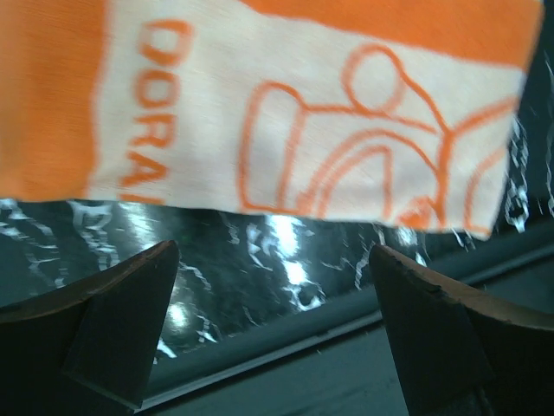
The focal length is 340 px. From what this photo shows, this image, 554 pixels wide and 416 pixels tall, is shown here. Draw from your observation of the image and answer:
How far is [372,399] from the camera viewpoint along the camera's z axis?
31.5 cm

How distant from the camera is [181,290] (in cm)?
26.0

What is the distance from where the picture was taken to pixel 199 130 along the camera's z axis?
0.688 ft

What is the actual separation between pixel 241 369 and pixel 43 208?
19.6 centimetres

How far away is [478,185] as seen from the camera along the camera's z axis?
10.27 inches

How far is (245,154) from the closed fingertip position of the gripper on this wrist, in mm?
90

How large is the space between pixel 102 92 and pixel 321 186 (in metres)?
0.142

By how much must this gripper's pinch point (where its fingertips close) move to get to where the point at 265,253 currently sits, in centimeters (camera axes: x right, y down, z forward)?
(-0.8, 1.4, 11.8)

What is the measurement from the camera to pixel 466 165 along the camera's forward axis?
0.260m

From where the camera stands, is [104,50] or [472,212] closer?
[104,50]

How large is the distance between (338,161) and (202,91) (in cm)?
10.0

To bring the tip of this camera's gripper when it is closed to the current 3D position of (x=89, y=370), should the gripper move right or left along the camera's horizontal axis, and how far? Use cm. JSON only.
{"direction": "left", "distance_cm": 4.3}

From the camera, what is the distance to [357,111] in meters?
0.234

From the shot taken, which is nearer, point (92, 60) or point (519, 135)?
point (92, 60)

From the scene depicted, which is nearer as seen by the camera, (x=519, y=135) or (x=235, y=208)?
(x=235, y=208)

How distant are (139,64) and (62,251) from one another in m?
0.143

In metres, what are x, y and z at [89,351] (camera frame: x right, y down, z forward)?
(-0.045, 0.034, 0.080)

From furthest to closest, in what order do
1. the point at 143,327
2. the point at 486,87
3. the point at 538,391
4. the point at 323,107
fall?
the point at 486,87 > the point at 323,107 > the point at 143,327 > the point at 538,391

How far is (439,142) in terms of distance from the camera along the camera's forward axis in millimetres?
254

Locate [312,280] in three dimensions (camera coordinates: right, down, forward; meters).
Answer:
(0.029, 0.057, 0.281)

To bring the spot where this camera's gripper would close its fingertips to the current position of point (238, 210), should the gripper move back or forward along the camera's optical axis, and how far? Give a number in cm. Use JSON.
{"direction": "forward", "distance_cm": 7.4}

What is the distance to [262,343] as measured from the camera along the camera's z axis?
0.931 feet

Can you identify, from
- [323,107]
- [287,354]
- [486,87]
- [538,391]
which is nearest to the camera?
[538,391]

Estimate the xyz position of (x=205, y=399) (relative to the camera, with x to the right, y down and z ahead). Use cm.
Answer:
(-6.1, 15.8, 28.2)

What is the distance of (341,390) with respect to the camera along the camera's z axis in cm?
30.6

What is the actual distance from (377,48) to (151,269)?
0.674 feet

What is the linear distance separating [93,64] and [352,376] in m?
0.310
